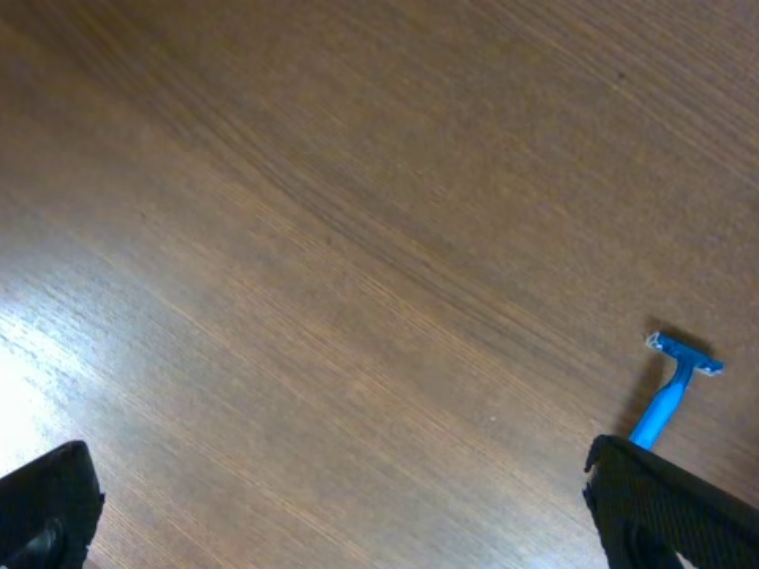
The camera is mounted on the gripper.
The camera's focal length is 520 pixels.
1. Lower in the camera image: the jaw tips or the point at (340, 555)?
the point at (340, 555)
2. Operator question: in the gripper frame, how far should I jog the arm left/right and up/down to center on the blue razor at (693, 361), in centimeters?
20.8 centimeters to the right / 10.4 centimeters down
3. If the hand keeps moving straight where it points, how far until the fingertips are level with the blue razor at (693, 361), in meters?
0.186 meters
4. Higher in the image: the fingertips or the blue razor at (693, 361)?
the blue razor at (693, 361)
